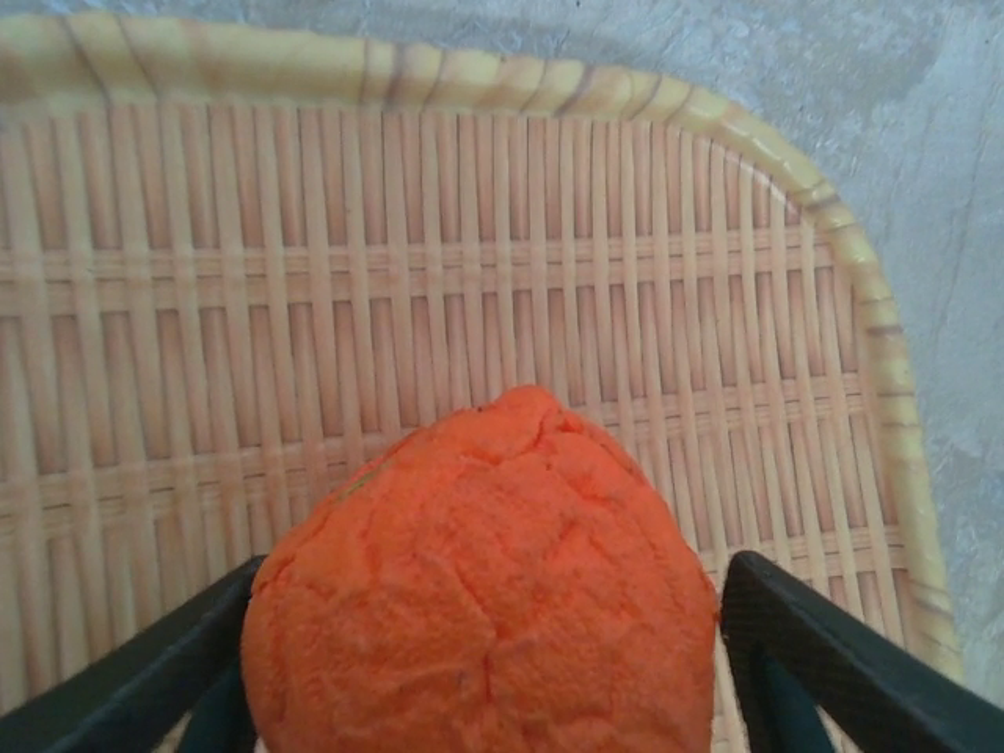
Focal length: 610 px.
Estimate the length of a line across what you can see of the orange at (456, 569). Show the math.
Physical size ≈ 5.4 cm
Opposite edges: (261, 569), (702, 569)
Size in the image = 702 − 261 = 441 px
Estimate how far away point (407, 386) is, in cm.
10.5
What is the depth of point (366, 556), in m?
0.068
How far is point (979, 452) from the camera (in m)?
0.169
